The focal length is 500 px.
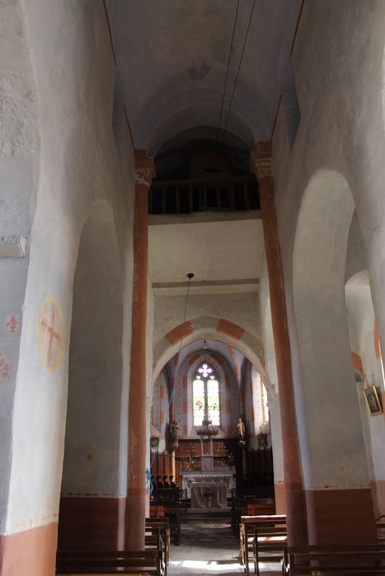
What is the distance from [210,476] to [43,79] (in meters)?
16.4

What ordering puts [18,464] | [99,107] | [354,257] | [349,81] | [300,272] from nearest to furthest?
[18,464] → [349,81] → [99,107] → [300,272] → [354,257]

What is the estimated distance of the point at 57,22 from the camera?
4473mm

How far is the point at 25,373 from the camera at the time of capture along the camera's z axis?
359 centimetres

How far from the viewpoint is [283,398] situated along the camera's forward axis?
7582 mm

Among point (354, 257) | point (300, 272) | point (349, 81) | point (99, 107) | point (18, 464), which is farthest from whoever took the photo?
point (354, 257)

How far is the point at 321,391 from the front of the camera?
6.98 m

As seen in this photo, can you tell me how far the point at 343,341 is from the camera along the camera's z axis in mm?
7188

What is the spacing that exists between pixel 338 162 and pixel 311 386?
10.7 ft

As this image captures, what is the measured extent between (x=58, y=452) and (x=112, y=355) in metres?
3.14

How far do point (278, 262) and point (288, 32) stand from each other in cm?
343

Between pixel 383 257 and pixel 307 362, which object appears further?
pixel 307 362

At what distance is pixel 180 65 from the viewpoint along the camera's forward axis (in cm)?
929

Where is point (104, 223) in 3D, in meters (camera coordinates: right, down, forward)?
(-1.21, -0.89, 6.89)

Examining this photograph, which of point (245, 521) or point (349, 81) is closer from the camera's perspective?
point (349, 81)

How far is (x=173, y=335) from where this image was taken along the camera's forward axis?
42.8ft

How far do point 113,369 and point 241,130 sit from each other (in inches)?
237

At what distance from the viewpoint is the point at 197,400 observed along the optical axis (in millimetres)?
23188

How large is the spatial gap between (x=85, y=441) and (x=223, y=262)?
599cm

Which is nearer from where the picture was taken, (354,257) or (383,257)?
(383,257)

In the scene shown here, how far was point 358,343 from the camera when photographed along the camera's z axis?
12.5m

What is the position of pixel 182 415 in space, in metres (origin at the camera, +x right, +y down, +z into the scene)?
(-0.45, 5.80, 22.75)

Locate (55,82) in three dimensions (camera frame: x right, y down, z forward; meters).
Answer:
(-1.21, -1.81, 4.44)
